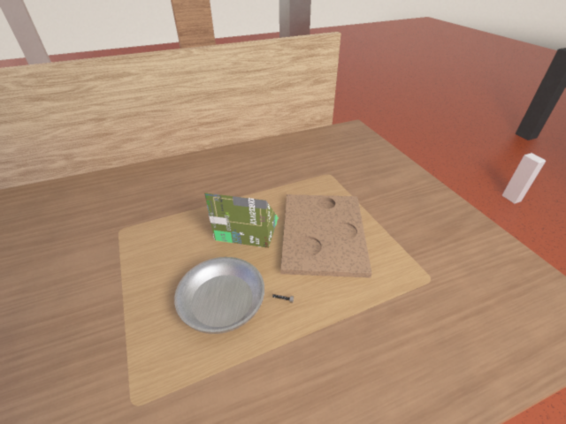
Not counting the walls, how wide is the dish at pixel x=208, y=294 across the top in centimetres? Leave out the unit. 12.8
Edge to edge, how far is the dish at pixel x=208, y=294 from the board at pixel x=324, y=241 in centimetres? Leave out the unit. 3.9
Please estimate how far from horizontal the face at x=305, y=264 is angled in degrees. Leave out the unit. 0
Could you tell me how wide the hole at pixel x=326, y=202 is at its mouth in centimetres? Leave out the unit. 3.8
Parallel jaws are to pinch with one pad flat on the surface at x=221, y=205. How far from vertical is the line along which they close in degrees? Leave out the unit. 90
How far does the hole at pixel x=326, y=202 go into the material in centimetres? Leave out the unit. 1.1
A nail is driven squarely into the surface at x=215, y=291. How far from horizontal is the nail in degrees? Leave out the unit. 90
